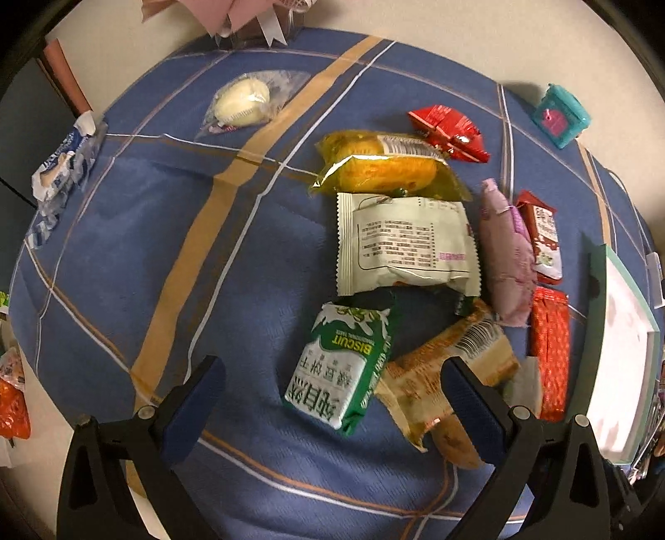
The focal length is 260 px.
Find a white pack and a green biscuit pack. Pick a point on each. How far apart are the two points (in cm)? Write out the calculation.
White pack: at (405, 246), depth ≈ 13.1 cm
Green biscuit pack: at (341, 366), depth ≈ 11.7 cm
Gap in the image plane ≈ 6.8 cm
Depth gap = 13.1 - 11.7 = 1.4 cm
Distance = sqrt(gap in the image plane^2 + depth gap^2) = sqrt(6.8^2 + 1.4^2) = 6.9 cm
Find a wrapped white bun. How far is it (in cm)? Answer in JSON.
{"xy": [243, 101], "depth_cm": 17.1}
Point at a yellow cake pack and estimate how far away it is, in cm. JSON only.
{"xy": [386, 165], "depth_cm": 14.6}
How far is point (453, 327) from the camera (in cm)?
14.6
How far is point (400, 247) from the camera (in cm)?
13.0
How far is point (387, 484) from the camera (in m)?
0.125
